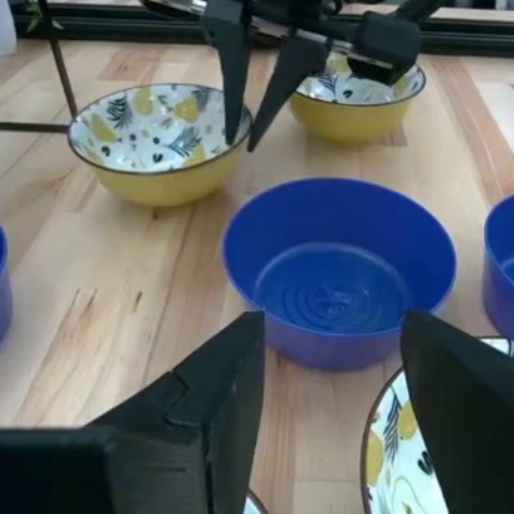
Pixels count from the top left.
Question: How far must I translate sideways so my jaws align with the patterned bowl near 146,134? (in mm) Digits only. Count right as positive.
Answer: -122

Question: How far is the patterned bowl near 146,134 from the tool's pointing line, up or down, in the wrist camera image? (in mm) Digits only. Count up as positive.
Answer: 14

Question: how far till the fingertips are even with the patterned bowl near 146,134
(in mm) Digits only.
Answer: 273

